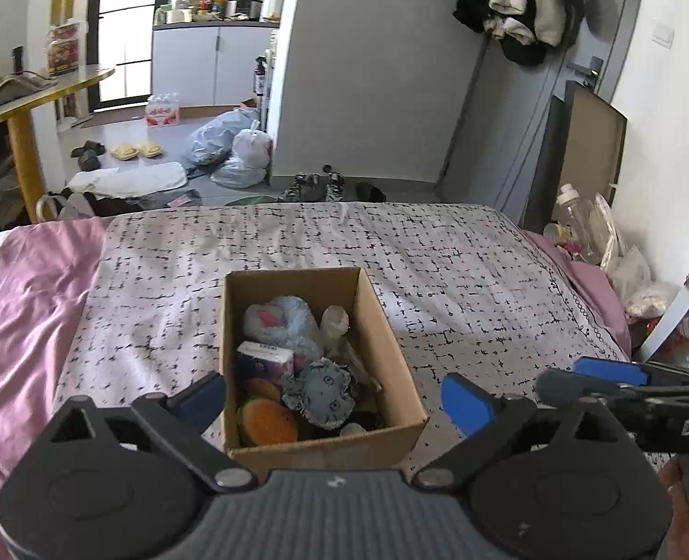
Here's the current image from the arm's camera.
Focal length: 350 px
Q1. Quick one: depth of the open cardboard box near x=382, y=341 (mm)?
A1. 344 mm.

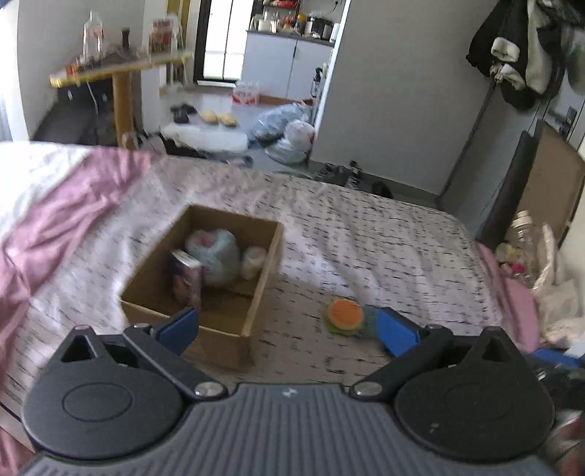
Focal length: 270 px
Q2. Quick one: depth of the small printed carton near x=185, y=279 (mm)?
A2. 343 mm.

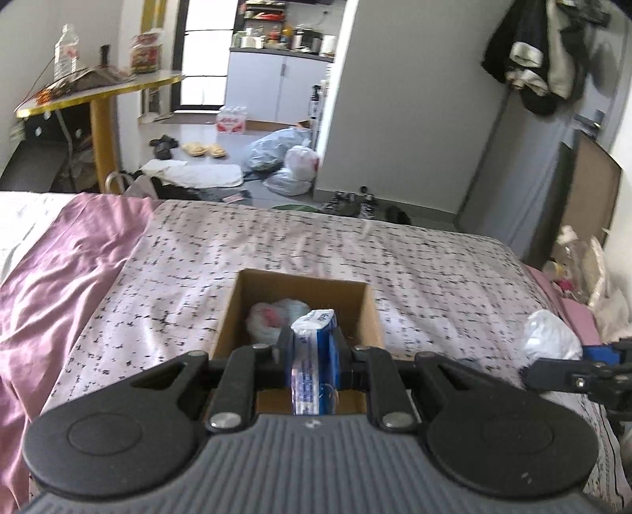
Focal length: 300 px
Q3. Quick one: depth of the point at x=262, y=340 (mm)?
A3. 290 mm.

